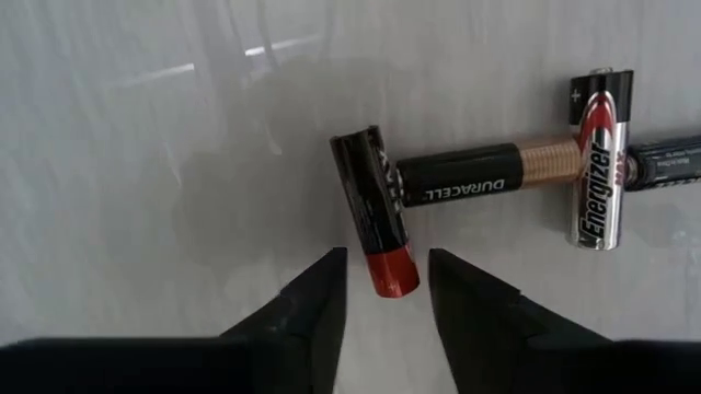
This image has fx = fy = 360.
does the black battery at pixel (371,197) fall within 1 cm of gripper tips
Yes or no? No
